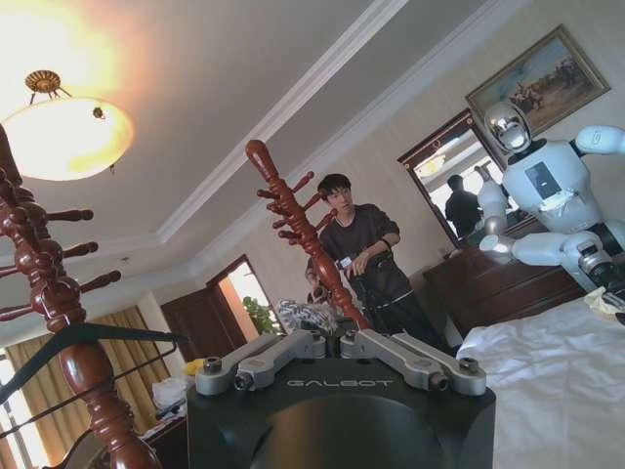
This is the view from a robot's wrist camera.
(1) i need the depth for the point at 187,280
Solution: 218.4in
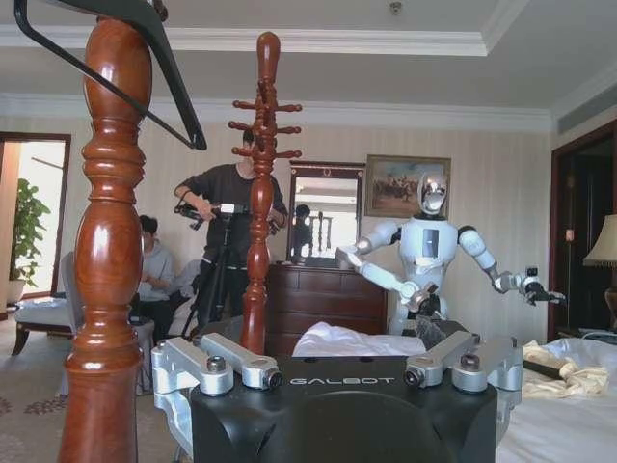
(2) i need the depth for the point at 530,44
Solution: 103.6in
